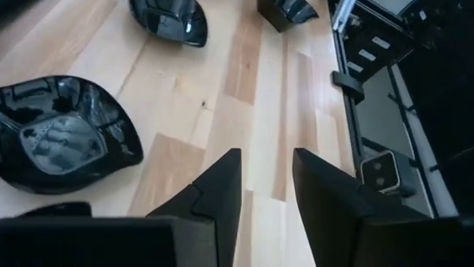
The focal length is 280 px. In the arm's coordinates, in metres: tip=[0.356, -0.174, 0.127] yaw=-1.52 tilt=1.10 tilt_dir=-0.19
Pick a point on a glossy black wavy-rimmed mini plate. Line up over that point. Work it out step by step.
Glossy black wavy-rimmed mini plate: pixel (45, 131)
Where the gripper would land: (178, 249)
Offset right in the picture ≈ -0.106 m
Offset up in the picture ≈ 0.051 m
Picture right, in the arm's axes = (cos(yaw), sin(yaw)) = (cos(-1.52), sin(-1.52)) = (0.051, -0.999)
Picture up, in the arm's axes = (-sin(yaw), cos(yaw)) = (0.999, 0.051)
Move = offset right × picture right + offset up × picture up = -0.106 × (0.051, -0.999) + 0.051 × (0.999, 0.051) = (0.046, 0.108) m
New position = tip + move = (0.356, -0.174) + (0.046, 0.108) = (0.402, -0.066) m
Distance to move = √(0.046² + 0.108²) = 0.117 m
Lined up before the move (within 0.02 m)? 0.117 ≥ 0.02, so no
